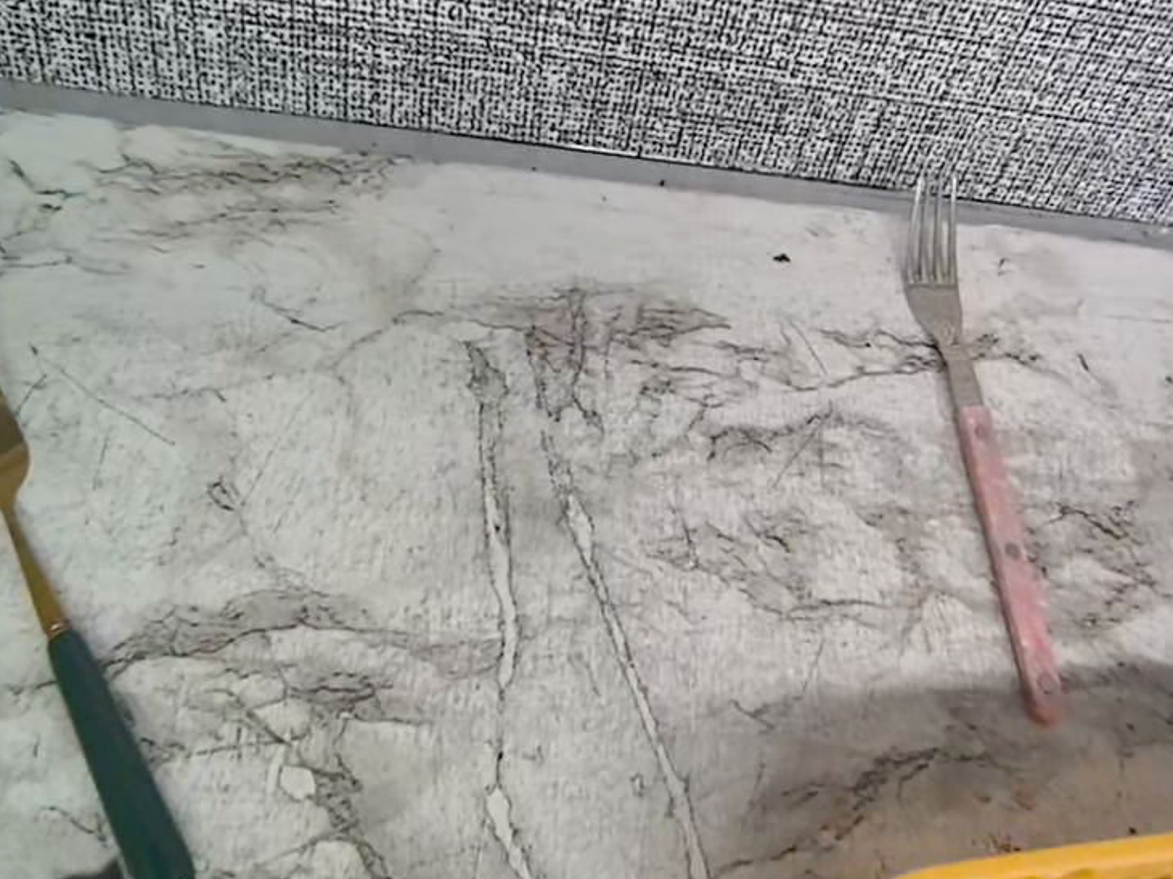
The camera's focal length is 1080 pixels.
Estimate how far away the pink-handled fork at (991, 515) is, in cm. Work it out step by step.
Physical span ≈ 21.7 cm
Edge pixels: (915, 184), (1040, 723)
Span in the image = sqrt((1040 - 915)^2 + (723 - 184)^2) = 553 px
Distance = focal length * physical span / span in the image = 1080 * 21.7 / 553 = 42.4 cm
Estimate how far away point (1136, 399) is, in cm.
45.7
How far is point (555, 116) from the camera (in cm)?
48.0
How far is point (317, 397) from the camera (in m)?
0.386
